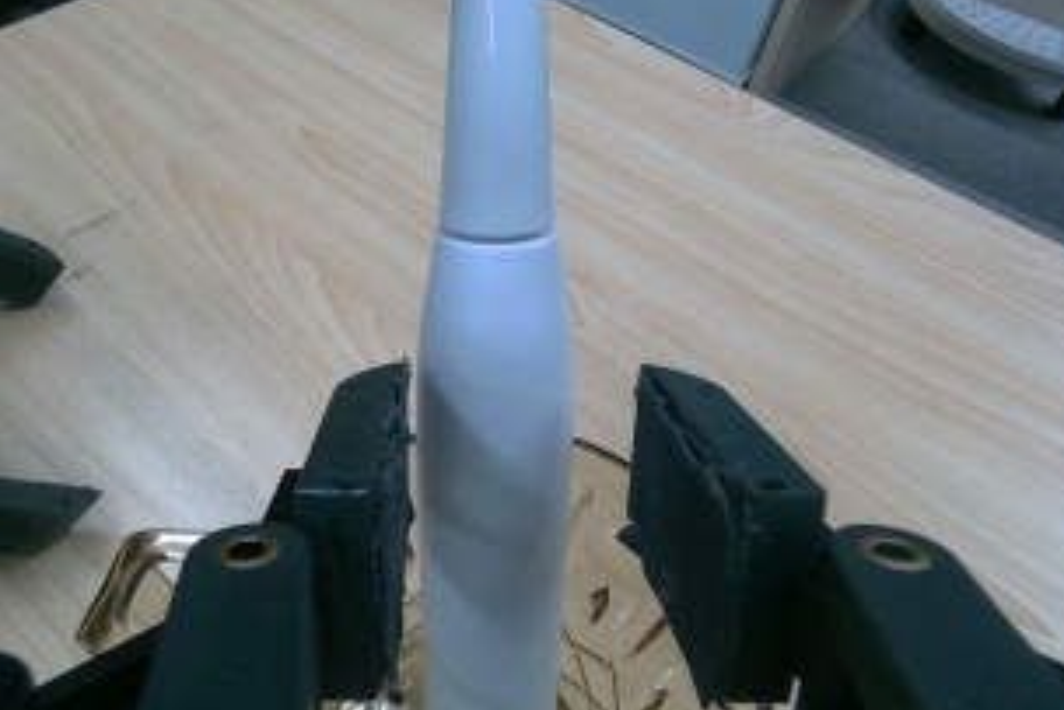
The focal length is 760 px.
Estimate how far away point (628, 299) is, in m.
0.286
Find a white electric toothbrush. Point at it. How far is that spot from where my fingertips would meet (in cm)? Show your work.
Where the fingertips would meet: at (516, 435), depth: about 11.2 cm
White electric toothbrush: at (498, 323), depth: about 9.1 cm
Forward = object depth - fingertip depth = 9.1 - 11.2 = -2.1 cm
Right of the fingertips: about -0.4 cm
Down from the fingertips: about -1.5 cm
Distance = sqrt(forward^2 + right^2 + down^2) = sqrt((-2.1)^2 + (-0.4)^2 + (-1.5)^2) = 2.6 cm
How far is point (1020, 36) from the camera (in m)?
1.400
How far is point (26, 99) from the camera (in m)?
0.329
